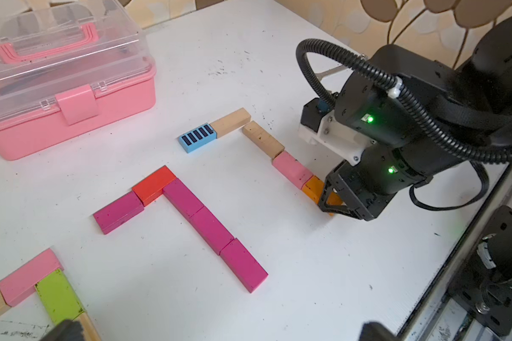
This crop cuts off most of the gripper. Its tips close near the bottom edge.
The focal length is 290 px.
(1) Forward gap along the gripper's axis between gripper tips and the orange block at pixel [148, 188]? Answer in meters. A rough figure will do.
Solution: Something like 0.29 meters.
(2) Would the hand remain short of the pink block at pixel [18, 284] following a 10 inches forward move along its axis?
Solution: No
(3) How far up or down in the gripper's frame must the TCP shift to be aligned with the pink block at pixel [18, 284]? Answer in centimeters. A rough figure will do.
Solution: The up/down offset of the pink block at pixel [18, 284] from the tool axis, in the gripper's frame, is 16 centimeters down.
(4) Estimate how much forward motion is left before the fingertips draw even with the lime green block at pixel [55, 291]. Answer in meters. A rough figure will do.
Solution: Approximately 0.17 meters.
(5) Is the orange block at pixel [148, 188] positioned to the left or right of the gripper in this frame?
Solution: It's left for the orange block at pixel [148, 188].
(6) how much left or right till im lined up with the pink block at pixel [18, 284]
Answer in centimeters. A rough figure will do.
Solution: Around 23 centimeters left.
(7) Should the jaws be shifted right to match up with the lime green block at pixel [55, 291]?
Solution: No
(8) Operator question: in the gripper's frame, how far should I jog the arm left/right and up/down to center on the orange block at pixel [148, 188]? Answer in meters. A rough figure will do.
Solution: Move the gripper 0.10 meters left and 0.11 meters down.
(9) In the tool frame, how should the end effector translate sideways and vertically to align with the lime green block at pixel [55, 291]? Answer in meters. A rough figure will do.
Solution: Go 0.19 meters left and 0.16 meters down.
